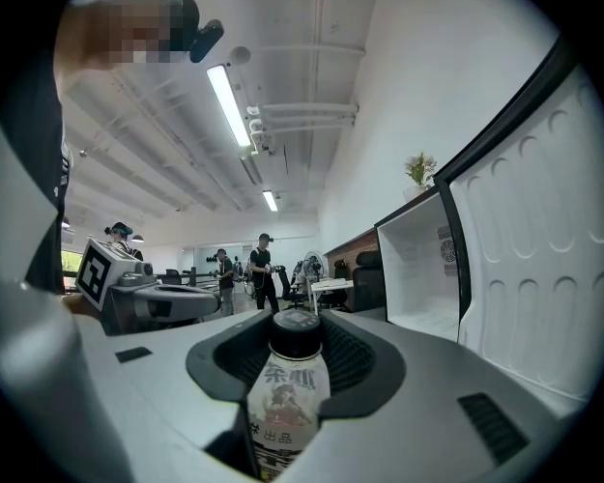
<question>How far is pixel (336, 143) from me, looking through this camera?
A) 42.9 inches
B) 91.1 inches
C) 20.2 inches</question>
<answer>B</answer>
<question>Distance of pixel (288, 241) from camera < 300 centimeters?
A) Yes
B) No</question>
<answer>B</answer>
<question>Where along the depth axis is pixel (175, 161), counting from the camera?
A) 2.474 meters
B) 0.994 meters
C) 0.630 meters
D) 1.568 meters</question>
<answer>A</answer>
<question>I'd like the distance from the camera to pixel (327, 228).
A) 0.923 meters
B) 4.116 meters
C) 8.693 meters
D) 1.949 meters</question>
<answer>B</answer>
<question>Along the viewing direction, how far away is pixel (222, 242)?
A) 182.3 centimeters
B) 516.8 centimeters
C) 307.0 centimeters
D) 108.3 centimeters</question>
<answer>B</answer>
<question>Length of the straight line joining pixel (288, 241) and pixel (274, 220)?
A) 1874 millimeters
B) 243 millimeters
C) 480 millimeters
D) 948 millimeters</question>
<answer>D</answer>
